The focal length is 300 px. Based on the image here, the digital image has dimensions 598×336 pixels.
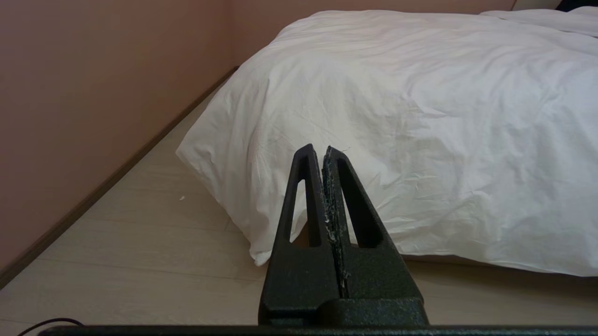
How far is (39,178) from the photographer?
963mm

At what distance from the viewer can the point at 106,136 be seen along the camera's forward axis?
1246mm

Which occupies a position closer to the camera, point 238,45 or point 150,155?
point 150,155

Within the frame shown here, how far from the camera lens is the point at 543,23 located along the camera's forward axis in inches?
57.47

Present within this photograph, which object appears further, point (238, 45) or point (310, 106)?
point (238, 45)

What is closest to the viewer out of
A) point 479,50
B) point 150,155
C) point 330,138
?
point 330,138

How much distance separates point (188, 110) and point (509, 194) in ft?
5.994

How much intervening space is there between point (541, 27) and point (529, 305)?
3.924ft

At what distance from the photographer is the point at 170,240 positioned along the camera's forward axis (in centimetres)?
103.6

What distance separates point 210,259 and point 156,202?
0.403 metres

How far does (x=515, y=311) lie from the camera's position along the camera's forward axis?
829 mm

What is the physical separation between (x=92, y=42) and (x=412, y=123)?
1201mm

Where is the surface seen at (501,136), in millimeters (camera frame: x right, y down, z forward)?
(420, -70, 625)

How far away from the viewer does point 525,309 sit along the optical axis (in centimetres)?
83.4

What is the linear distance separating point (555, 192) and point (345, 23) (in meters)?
1.031

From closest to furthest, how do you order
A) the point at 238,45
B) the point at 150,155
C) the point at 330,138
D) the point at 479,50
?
the point at 330,138, the point at 479,50, the point at 150,155, the point at 238,45

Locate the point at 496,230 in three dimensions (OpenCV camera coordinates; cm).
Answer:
(43.7, 13.7, 66.9)

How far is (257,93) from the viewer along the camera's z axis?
27.95 inches

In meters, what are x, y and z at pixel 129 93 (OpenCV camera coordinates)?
(-0.774, -0.347, 1.368)

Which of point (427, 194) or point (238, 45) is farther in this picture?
point (238, 45)

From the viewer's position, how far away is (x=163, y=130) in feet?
5.524

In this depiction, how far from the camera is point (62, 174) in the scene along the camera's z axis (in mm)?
1047

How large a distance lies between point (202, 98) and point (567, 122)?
80.41 inches
